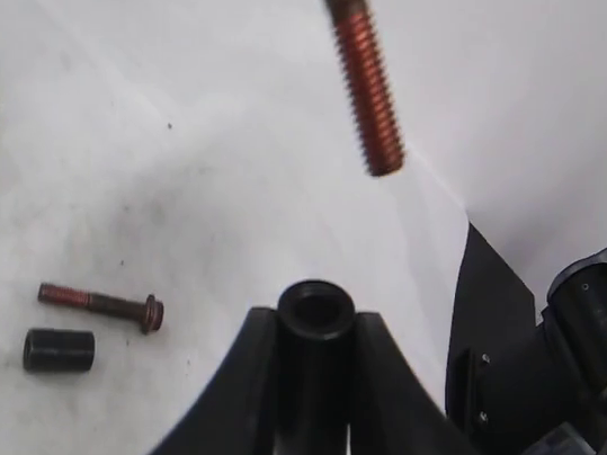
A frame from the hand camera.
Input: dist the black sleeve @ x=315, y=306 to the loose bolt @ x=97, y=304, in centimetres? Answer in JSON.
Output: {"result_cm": 20.8}
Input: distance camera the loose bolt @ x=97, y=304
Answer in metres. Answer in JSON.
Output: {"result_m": 0.290}
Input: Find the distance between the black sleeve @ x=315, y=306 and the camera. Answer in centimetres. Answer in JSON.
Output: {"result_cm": 11.5}
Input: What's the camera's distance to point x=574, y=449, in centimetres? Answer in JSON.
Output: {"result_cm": 36.9}
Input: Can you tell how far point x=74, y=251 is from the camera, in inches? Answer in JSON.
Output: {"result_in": 12.3}
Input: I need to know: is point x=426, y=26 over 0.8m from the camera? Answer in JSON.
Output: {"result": false}
